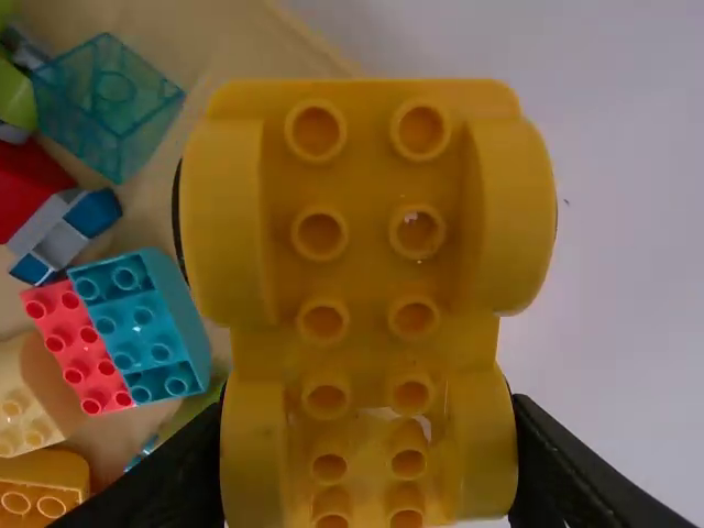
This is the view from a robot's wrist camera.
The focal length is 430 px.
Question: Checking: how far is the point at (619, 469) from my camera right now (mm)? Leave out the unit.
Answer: 214

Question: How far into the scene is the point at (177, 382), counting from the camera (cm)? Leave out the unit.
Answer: 17.8

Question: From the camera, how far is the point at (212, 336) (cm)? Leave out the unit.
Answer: 18.6

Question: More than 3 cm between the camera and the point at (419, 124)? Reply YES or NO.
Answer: YES

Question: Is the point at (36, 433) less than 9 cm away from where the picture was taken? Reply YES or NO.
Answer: NO

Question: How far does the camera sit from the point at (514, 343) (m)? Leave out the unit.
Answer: 0.192

